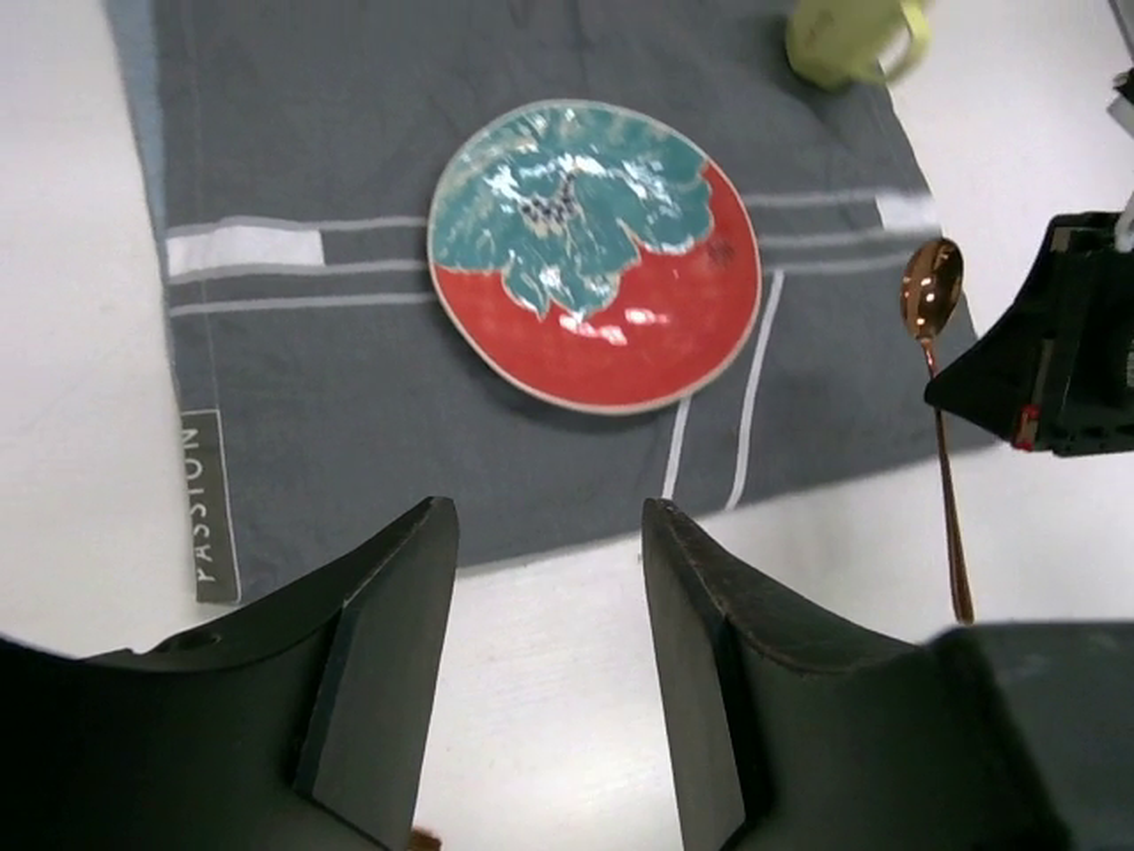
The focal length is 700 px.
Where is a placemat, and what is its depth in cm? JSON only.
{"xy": [302, 128], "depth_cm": 43.0}
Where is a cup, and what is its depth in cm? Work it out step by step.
Pixel: (837, 36)
Edges: (787, 45), (927, 45)
Apparent size = 927 − 787 = 140 px
Real size ≈ 10.2 cm
Depth = focal length × real size ÷ apparent size = 700 × 10.2 ÷ 140 = 51.0 cm
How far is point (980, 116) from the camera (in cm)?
57.2
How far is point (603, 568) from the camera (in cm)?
41.6
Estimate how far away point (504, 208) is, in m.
0.445
